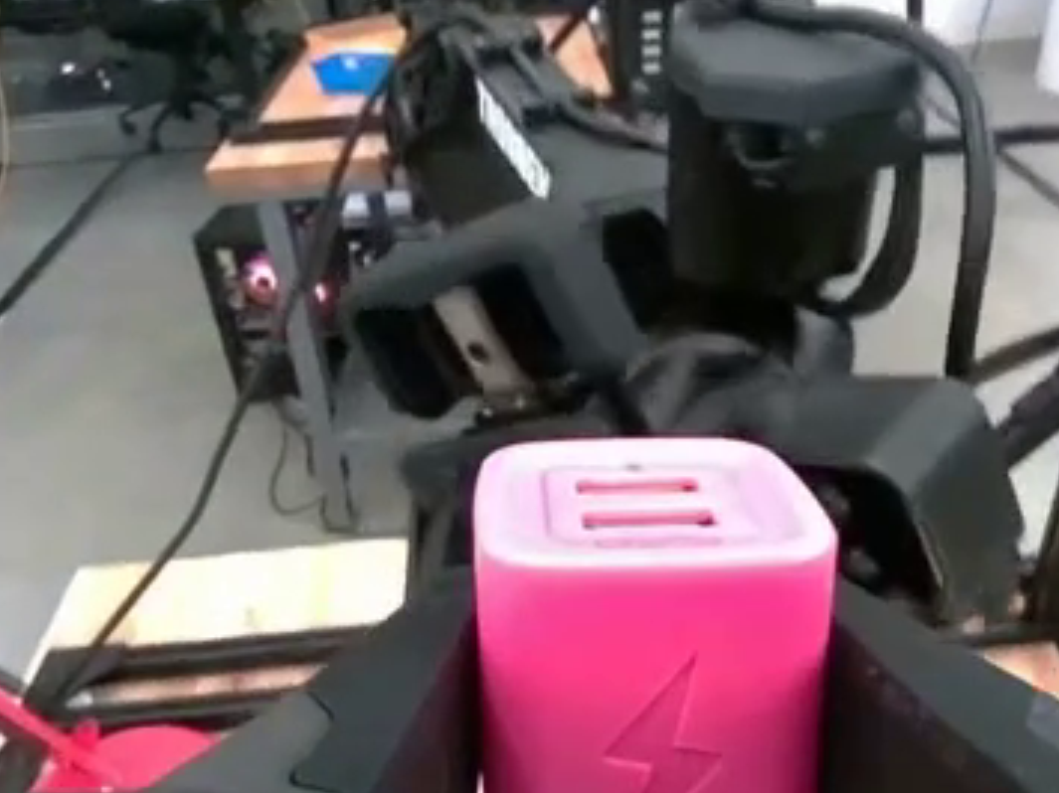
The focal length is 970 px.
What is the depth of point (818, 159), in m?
0.23
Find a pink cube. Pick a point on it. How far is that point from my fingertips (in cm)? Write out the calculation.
Where the fingertips would meet: at (650, 620), depth: about 11.0 cm
Pink cube: at (648, 666), depth: about 8.3 cm
Ahead = object depth - fingertip depth = 8.3 - 11.0 = -2.7 cm
Right of the fingertips: about -0.3 cm
Down from the fingertips: about -0.1 cm
Straight-line distance = sqrt(ahead^2 + right^2 + down^2) = sqrt((-2.7)^2 + (-0.3)^2 + (-0.1)^2) = 2.7 cm
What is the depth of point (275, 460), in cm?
246.7
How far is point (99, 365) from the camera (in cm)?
295.3
